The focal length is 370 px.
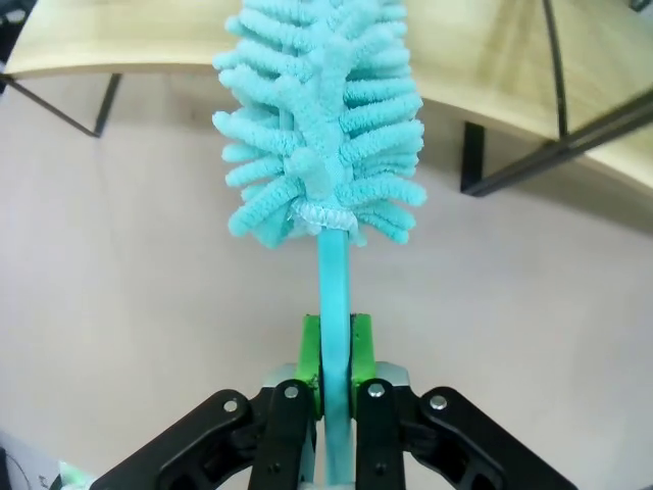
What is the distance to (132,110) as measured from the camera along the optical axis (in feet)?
1.116

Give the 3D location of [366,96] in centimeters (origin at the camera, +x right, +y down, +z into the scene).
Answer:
(1.2, -4.7, 10.4)

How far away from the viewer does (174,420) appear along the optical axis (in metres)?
0.331

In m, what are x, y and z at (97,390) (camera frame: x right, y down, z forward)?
(-0.249, 0.151, 0.327)

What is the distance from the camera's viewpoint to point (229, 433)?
0.088 metres

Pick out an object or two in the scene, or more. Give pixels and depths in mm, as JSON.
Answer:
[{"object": "duster", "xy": [321, 123], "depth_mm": 99}, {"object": "beige bench", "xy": [133, 37], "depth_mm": 181}, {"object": "shelves", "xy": [103, 42], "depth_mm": 180}]

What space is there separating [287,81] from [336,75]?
0.014m

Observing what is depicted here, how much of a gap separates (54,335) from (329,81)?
0.409m

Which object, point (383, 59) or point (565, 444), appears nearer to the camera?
point (383, 59)

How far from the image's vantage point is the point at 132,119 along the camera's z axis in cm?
34.0

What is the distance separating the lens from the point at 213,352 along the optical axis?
336 mm

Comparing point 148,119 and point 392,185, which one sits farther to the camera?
point 148,119

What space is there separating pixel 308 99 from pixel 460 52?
14.9 centimetres

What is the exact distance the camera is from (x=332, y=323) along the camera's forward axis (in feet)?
0.380

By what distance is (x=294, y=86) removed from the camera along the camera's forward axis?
95 millimetres

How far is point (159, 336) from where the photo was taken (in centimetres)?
33.4

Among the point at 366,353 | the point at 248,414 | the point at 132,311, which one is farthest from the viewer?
the point at 132,311

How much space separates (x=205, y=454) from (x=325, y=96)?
0.339ft
